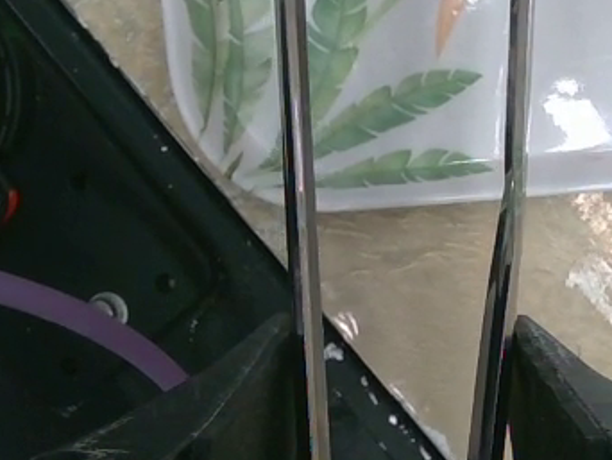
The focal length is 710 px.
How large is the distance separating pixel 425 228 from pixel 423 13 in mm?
63

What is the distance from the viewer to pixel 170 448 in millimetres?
81

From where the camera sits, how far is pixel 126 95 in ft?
0.75

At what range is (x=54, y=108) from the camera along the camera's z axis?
0.746 ft

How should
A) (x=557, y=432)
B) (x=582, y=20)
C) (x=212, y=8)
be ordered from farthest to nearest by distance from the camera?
(x=212, y=8)
(x=582, y=20)
(x=557, y=432)

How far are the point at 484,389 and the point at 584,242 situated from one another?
0.05 m

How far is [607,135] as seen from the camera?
0.20 metres

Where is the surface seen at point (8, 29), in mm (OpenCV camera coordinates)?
(-89, -61, 229)

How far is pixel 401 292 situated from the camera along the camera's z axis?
215mm

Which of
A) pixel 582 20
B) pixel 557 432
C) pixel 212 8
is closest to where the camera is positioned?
pixel 557 432

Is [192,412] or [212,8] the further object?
[212,8]

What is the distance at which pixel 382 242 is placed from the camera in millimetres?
216

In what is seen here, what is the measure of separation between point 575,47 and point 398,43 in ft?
0.17

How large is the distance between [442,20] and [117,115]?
10.4cm

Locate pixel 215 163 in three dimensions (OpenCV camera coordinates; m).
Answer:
(-0.025, -0.019, 0.205)

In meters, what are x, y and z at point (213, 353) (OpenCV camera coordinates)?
(-0.028, 0.039, 0.225)

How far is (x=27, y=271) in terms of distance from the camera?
0.23 m

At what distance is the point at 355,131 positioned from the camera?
0.21 meters

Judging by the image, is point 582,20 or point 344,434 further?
point 344,434

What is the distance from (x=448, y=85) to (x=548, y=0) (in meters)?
0.04

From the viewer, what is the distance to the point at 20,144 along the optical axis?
229 millimetres
